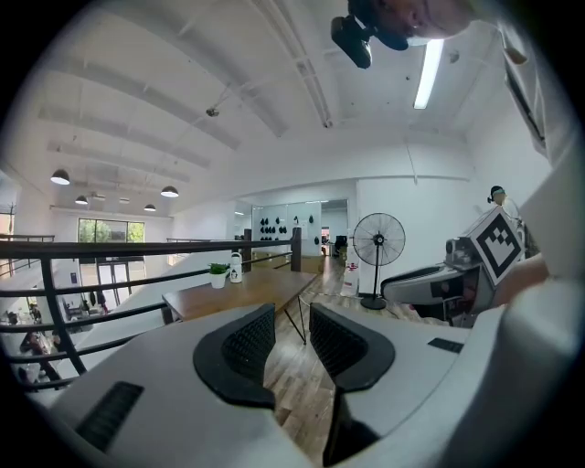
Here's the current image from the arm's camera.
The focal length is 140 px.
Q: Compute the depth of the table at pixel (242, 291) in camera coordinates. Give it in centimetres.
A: Approx. 79.1cm.
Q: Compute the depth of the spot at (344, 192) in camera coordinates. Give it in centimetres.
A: Approx. 394.9cm.
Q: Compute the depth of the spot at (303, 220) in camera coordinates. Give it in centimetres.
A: Approx. 473.5cm.
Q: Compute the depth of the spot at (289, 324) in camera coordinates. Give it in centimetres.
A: Approx. 154.3cm.
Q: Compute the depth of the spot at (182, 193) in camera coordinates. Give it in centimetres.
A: Approx. 488.3cm.
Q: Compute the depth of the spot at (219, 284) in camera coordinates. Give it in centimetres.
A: Approx. 80.2cm.
